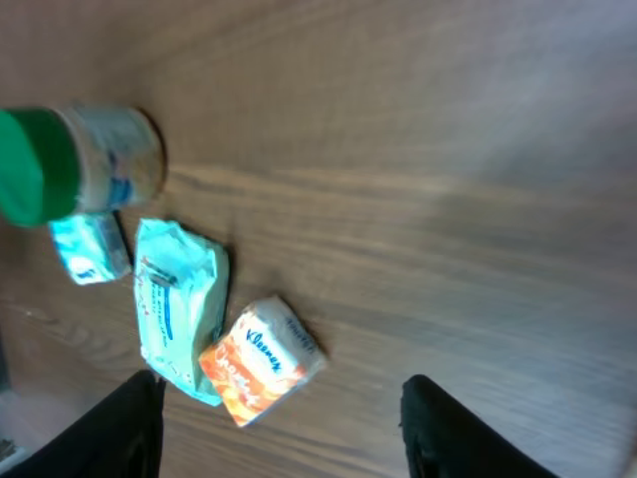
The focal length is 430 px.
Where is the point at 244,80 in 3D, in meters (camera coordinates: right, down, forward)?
(-0.040, -0.086, 0.231)

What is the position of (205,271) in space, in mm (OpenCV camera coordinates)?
(-68, 19, 254)

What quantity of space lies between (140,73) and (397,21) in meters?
0.177

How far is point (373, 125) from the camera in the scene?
0.200m

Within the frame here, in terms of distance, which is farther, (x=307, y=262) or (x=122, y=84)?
(x=122, y=84)

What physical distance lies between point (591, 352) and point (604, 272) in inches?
1.32

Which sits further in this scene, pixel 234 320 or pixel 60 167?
pixel 234 320

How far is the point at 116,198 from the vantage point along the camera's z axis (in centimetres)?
25.6

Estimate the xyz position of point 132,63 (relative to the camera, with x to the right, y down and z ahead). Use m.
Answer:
(-0.123, -0.116, 0.275)

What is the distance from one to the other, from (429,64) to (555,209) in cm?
7.6

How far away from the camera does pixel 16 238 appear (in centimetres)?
44.0

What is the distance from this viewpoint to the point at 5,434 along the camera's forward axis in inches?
25.19

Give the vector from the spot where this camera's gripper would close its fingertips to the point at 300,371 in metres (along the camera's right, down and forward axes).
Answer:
(-0.004, 0.036, 0.136)

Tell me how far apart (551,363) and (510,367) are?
17mm

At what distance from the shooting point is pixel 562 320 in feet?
0.588

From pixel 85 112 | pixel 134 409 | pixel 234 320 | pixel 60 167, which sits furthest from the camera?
pixel 234 320

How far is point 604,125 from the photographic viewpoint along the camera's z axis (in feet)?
0.511

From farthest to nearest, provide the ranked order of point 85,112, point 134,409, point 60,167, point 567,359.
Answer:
point 85,112 > point 60,167 > point 567,359 > point 134,409

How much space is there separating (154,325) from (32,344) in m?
0.319

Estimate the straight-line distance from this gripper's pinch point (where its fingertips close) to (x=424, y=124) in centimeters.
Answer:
13.5

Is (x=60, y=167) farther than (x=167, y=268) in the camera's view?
No

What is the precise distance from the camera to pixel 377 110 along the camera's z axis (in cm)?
19.7

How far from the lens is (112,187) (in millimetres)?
248

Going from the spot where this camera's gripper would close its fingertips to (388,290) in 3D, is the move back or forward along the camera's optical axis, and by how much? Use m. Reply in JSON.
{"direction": "forward", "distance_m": 0.123}

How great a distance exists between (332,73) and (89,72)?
0.204 metres

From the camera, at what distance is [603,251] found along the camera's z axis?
0.544 feet

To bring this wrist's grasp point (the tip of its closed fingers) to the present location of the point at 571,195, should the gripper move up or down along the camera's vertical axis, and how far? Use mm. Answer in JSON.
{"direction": "up", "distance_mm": 51}
